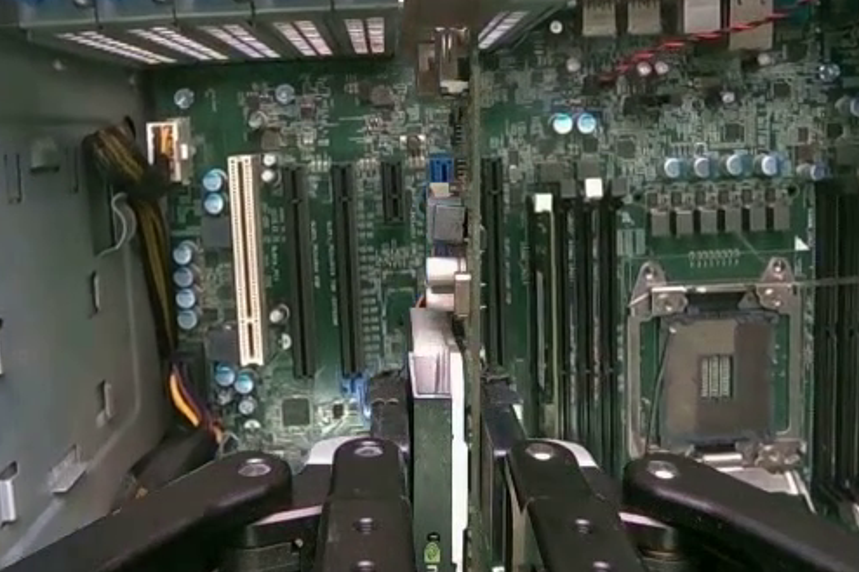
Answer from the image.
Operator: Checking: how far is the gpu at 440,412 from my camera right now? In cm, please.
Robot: Close to 13 cm.
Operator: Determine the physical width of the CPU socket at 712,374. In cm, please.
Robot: Maybe 8 cm.
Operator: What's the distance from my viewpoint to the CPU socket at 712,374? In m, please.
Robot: 0.29 m.
